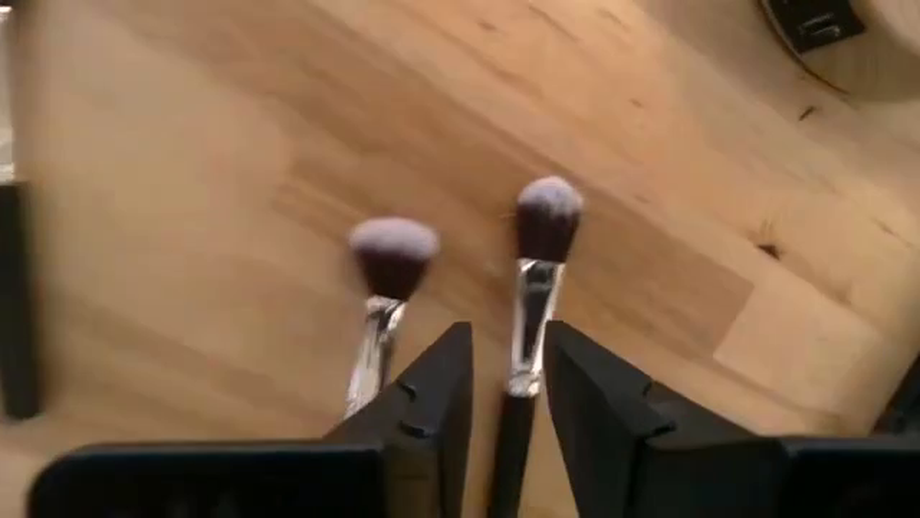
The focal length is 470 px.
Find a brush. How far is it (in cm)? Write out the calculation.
Position in the image: (551, 202)
Edge pixels: (491, 478), (555, 178)
Size in the image = sqrt((555 - 491)**2 + (478 - 178)**2) = 307 px
True size ~ 11.0 cm
Distance from the camera = focal length * true size / size in the image = 470 * 11.0 / 307 = 16.8 cm
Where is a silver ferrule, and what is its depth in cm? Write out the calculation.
Position in the image: (538, 272)
Edge pixels: (529, 396), (541, 261)
Size in the image = sqrt((541 - 529)**2 + (396 - 261)**2) = 136 px
True size ~ 4.8 cm
Distance from the camera = focal length * true size / size in the image = 470 * 4.8 / 136 = 16.6 cm
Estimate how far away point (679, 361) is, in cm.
17.9
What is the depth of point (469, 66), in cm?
14.9
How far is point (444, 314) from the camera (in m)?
0.16
